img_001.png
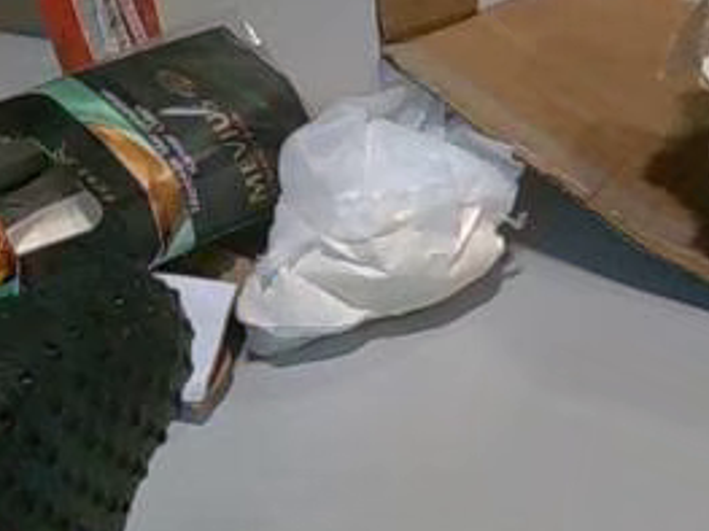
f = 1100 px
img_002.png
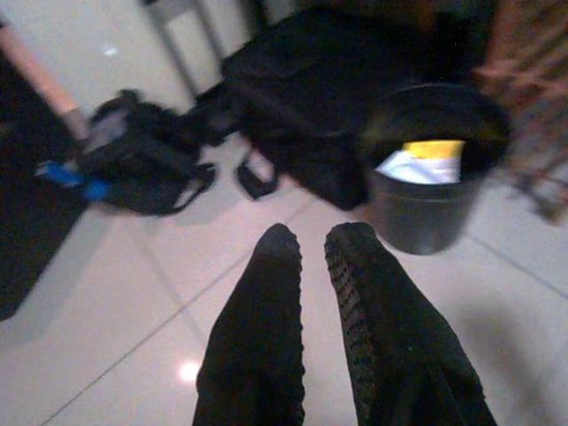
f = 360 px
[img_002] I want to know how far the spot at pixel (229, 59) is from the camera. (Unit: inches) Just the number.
36
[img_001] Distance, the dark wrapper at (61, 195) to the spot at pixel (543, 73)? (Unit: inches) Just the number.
5
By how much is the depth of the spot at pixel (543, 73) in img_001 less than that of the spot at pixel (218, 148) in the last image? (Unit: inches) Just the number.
31
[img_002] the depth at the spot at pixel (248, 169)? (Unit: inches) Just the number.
37
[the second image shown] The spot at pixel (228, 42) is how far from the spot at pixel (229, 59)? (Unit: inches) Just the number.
9
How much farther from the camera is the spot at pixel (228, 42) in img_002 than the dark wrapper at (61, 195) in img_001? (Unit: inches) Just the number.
34
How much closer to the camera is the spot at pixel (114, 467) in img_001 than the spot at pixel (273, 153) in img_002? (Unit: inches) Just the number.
31
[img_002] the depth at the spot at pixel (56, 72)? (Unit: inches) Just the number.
34
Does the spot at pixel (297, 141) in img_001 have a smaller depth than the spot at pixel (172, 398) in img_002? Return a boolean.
True
